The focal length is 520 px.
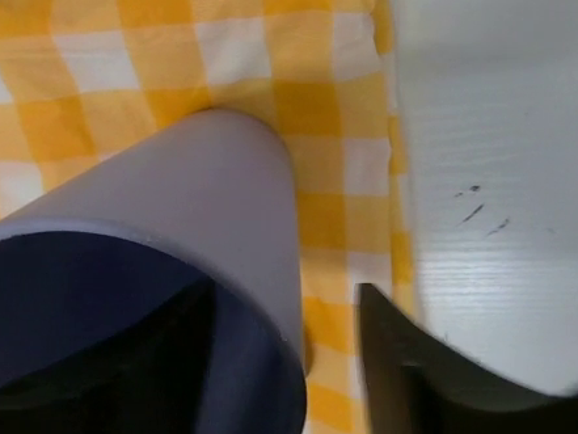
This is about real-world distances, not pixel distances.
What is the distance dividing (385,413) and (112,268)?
4.26 inches

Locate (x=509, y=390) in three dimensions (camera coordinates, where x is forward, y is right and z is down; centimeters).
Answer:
(7.2, 3.2, 2.5)

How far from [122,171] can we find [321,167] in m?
0.102

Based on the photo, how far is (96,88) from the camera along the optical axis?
0.659ft

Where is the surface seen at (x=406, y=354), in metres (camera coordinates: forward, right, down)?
(0.089, 0.021, 0.024)

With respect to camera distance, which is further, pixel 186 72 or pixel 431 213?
pixel 431 213

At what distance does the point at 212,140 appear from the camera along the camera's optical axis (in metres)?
0.158

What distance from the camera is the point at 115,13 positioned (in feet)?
0.615

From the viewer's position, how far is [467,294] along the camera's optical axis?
239 millimetres

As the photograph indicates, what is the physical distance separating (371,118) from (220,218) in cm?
10.4

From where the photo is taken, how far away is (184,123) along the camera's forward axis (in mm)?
183

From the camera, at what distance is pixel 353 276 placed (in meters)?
0.230

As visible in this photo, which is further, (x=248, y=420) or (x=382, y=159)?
(x=382, y=159)

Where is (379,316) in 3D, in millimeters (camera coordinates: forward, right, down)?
(111, 20, 22)

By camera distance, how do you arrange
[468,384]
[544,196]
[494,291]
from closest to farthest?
[468,384], [544,196], [494,291]

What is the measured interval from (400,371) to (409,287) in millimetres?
158

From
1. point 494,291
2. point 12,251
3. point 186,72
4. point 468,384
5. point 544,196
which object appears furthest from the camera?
point 494,291

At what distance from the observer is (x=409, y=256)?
0.229m

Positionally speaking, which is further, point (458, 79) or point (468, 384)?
point (458, 79)

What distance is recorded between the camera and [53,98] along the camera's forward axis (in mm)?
205

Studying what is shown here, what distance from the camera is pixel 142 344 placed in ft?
0.312
